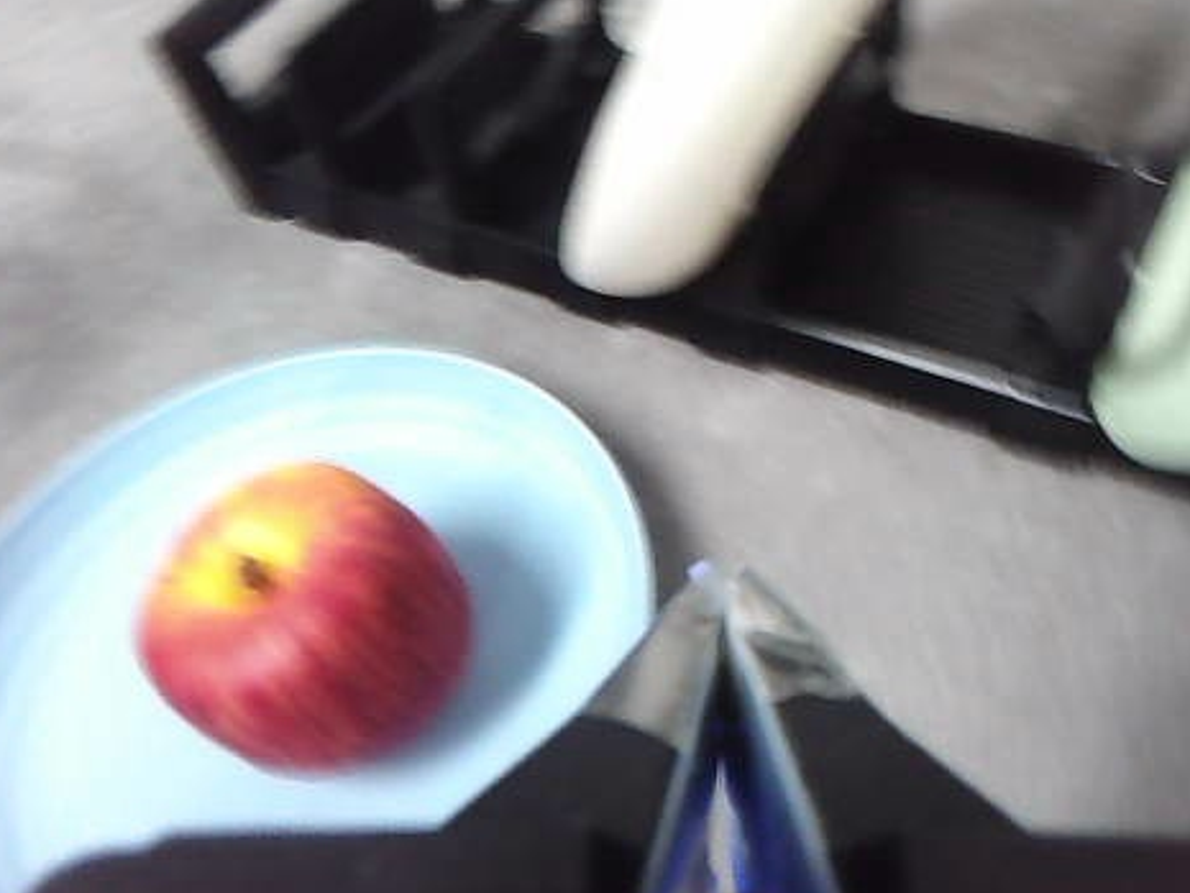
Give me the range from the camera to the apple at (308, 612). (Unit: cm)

25.2 cm.

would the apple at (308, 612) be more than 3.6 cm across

Yes.

